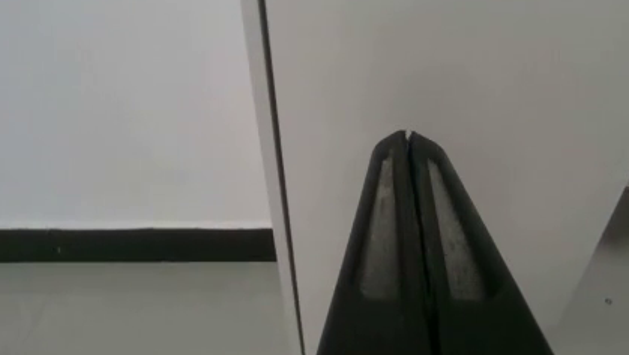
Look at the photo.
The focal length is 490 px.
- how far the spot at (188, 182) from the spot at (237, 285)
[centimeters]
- 18.2 cm
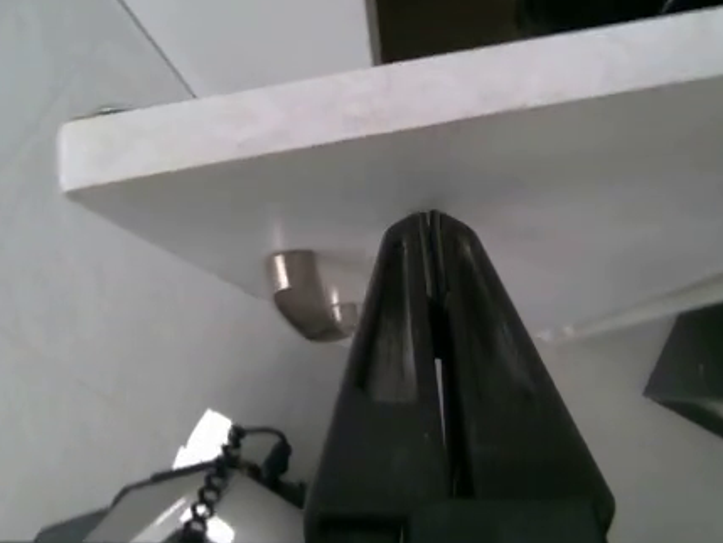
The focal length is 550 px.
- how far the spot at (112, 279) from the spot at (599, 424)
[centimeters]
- 88.1 cm
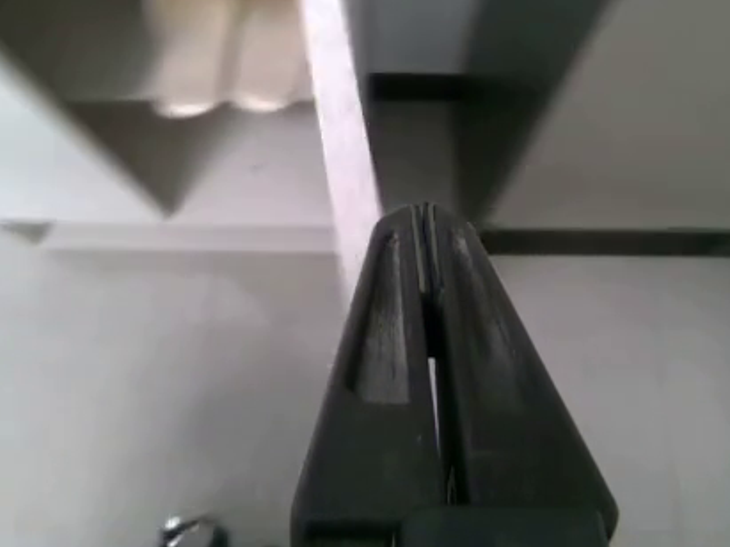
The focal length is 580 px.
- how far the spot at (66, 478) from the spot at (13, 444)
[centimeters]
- 11.1 cm
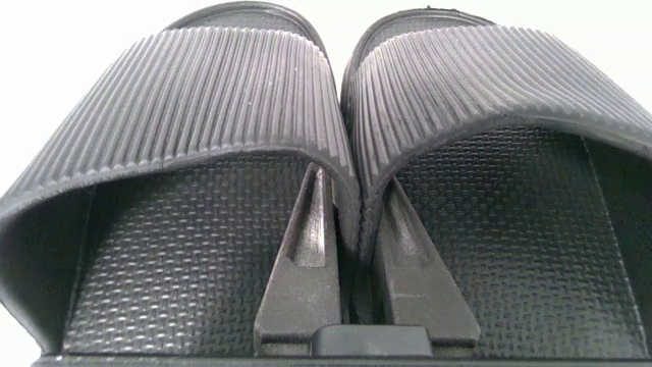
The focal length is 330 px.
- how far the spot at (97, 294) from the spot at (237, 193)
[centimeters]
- 7.2 cm
